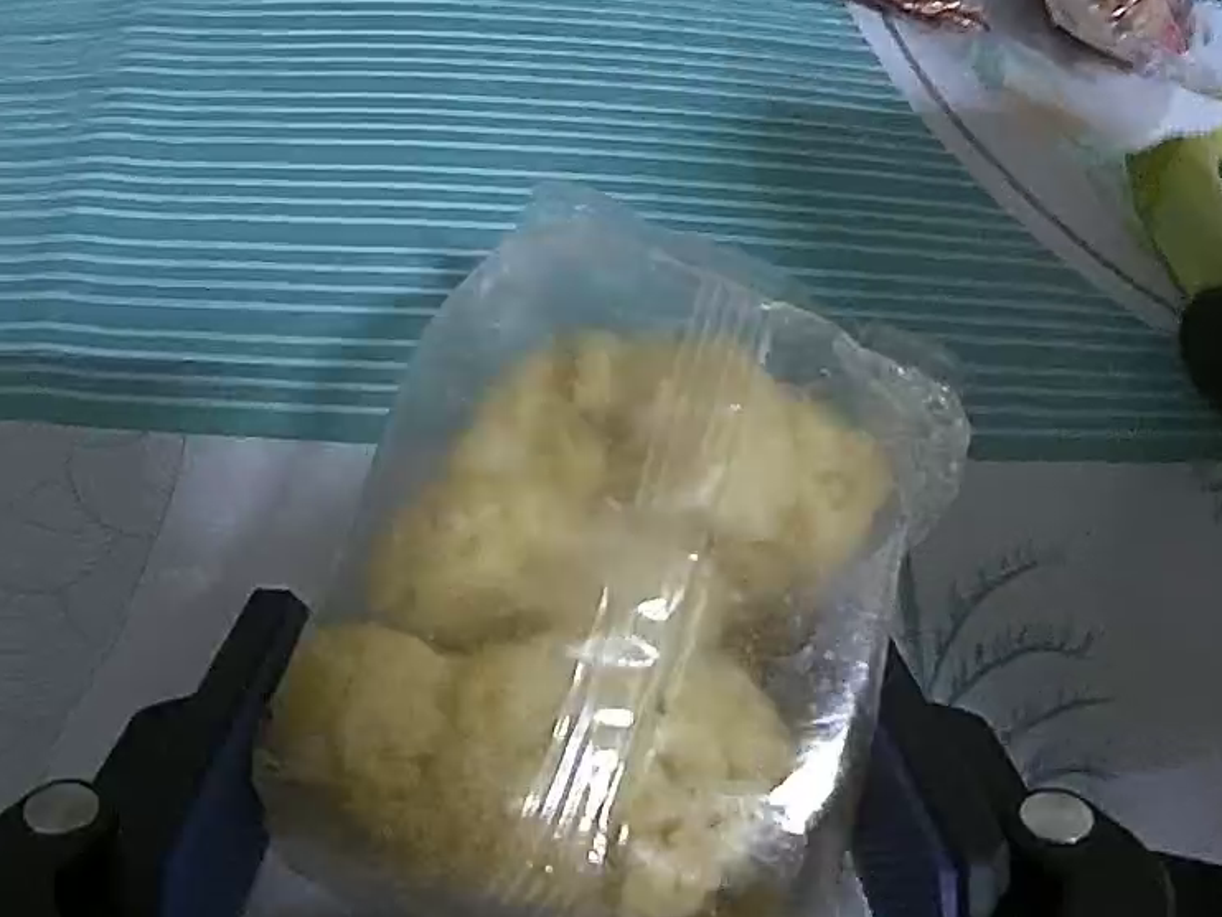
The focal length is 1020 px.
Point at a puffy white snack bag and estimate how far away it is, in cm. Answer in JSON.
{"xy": [574, 703], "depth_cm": 9.0}
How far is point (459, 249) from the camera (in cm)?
15.7
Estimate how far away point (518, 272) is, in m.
0.113
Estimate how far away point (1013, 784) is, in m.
0.079
